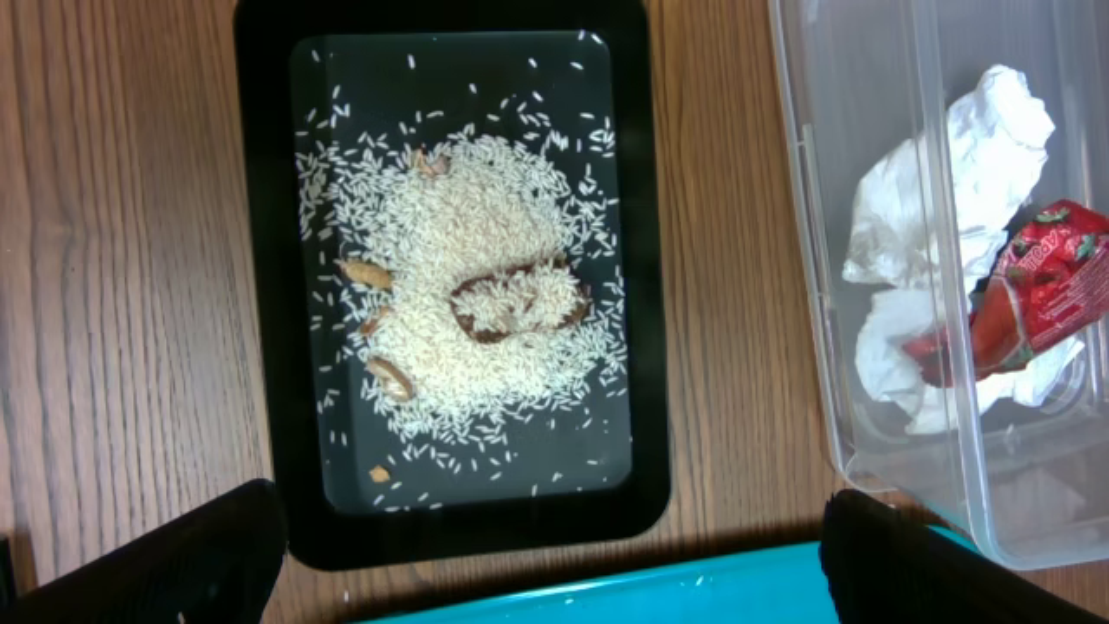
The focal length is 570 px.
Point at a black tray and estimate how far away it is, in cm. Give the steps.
Position in the image: (343, 536)
Edge pixels: (257, 286), (657, 263)
Apparent span = √((657 - 257)² + (286 - 263)²) = 401 px
Physical span ≈ 20.9 cm
Distance = focal length · physical span / apparent span = 570 · 20.9 / 401 = 29.7 cm
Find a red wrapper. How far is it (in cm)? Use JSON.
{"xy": [1045, 300], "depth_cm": 30.1}
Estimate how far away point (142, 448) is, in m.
0.283
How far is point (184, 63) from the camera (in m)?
0.278
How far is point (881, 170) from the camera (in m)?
0.292
